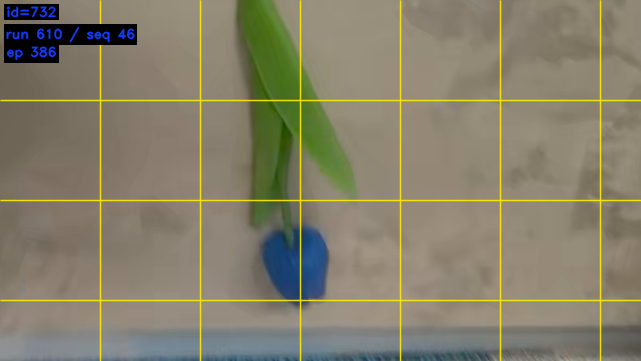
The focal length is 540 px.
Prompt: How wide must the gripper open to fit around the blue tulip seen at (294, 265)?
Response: 3.3 centimetres

